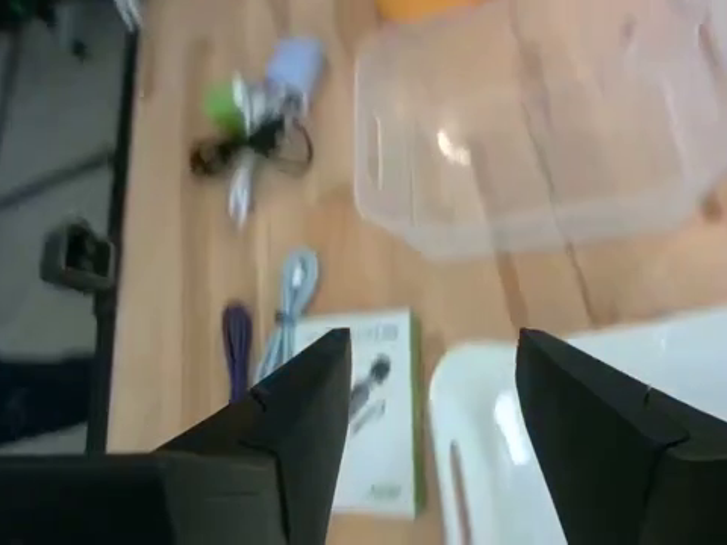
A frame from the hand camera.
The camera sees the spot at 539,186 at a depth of 31.8 centimeters.
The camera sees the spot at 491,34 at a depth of 37.3 centimeters.
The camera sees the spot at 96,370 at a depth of 41.5 centimeters.
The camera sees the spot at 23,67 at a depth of 230.6 centimeters.
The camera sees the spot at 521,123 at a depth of 33.8 centimeters.
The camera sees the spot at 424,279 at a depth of 32.9 centimeters.
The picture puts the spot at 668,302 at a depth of 26.6 centimeters.
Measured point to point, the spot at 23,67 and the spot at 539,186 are 272.1 centimeters apart.
